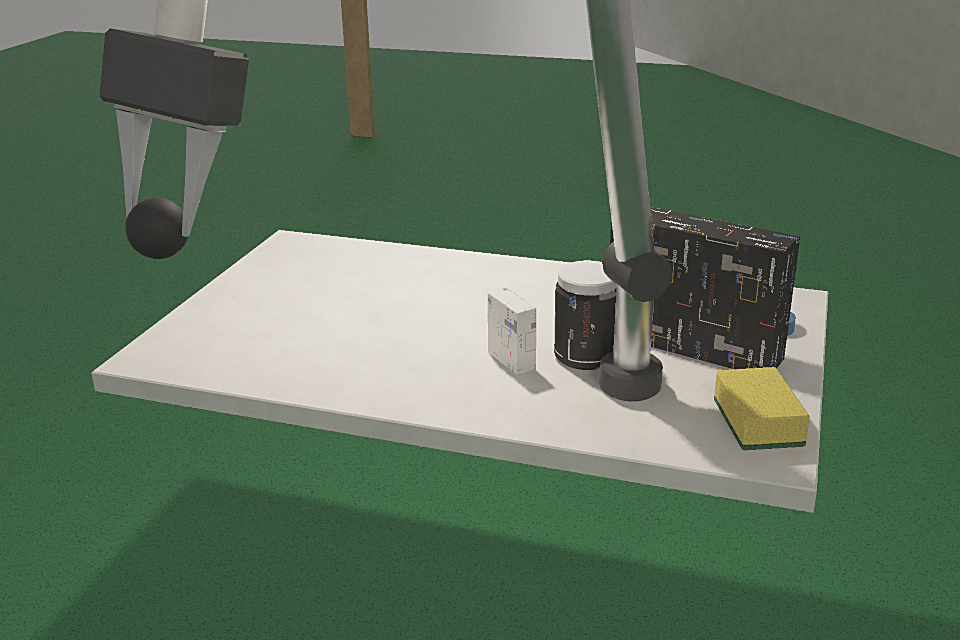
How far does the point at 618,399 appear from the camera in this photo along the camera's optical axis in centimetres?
123.1

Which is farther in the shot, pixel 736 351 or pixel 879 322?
pixel 879 322

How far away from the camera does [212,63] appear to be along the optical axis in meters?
0.883

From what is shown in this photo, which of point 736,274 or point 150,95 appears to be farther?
point 736,274

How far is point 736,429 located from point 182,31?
699mm

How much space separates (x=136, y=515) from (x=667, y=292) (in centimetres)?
130.2

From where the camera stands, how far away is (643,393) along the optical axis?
4.000ft

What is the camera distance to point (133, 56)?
2.986 ft

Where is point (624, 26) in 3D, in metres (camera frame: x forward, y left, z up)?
(1.031, -0.143, 0.290)

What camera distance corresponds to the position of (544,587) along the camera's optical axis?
1.896 meters

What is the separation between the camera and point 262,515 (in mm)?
2100

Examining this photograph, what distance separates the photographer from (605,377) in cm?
123.0

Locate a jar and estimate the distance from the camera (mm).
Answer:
(584,315), 1256 mm

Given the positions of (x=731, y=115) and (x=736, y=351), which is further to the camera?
(x=731, y=115)

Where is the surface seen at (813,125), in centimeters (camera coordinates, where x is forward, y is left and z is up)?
(449.1, -143.7, 83.8)

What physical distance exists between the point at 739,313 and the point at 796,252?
0.321ft

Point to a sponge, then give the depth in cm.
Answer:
(761,409), 113.1 cm

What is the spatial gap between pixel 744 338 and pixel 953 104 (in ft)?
10.774

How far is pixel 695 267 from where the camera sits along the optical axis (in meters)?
1.266
